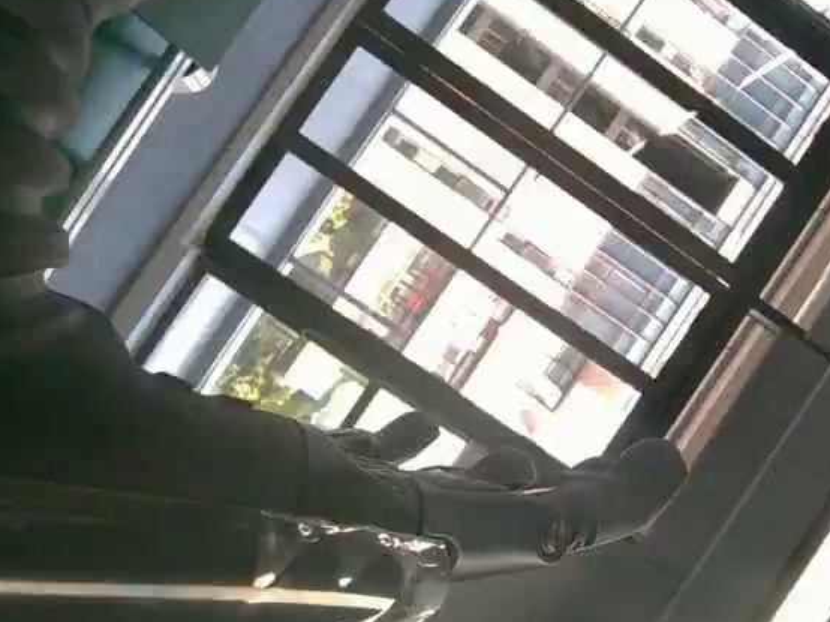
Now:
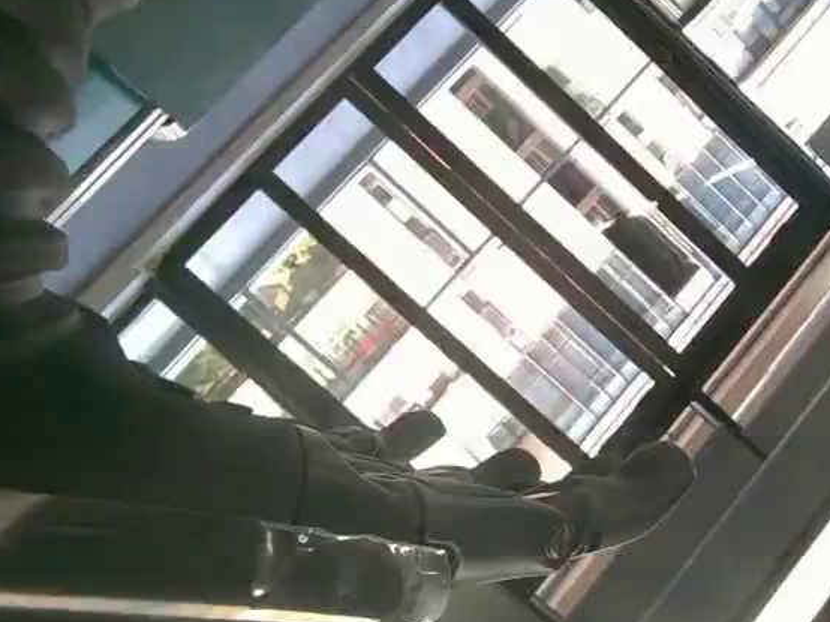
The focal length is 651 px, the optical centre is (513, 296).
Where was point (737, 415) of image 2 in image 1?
[799, 319]
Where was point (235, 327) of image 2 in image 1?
[288, 294]
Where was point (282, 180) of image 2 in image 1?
[309, 139]
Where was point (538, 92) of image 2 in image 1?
[558, 11]
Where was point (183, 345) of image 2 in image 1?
[241, 315]
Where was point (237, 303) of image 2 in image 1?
[285, 269]
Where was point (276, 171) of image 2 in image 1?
[302, 131]
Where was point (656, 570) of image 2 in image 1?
[731, 482]
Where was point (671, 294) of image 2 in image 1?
[712, 210]
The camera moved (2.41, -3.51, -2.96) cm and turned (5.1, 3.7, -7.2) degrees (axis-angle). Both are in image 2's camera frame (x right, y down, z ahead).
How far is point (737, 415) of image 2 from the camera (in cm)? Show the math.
Match in image 1: (799, 319)
Lens distortion: small
With the camera's turn undone = (799, 319) rotated by (-5.1, -3.7, 7.2) degrees = (744, 409)
Parallax in x = 744 - 737 = 7 px, too small to triangulate
Estimated depth ≈ 301.3 cm
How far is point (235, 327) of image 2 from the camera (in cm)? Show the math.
Match in image 1: (288, 294)
Lens distortion: small
With the camera's turn undone = (288, 294) rotated by (-5.1, -3.7, 7.2) degrees = (238, 321)
Parallax in y = 321 - 327 = -6 px, too small to triangulate
Estimated depth ≈ 291.0 cm
